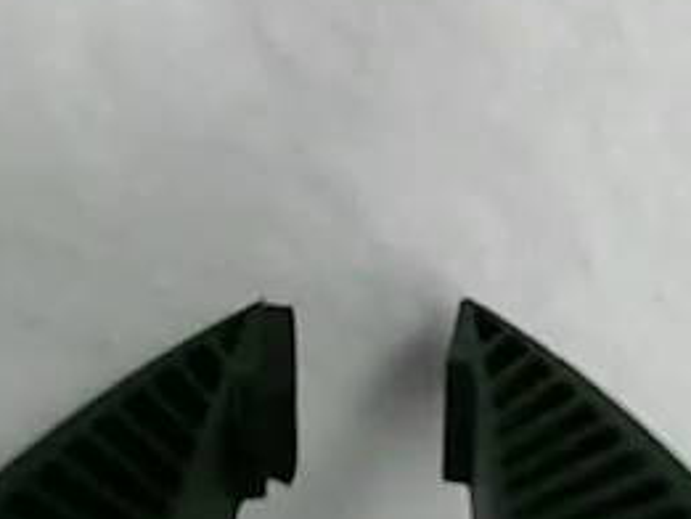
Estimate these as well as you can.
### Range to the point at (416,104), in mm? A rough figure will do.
Approximately 135 mm.

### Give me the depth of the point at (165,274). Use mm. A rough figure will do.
Approximately 142 mm.

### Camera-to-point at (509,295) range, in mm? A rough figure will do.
Approximately 138 mm.

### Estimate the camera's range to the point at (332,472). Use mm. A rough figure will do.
Approximately 144 mm.

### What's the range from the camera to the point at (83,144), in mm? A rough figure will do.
Approximately 140 mm.

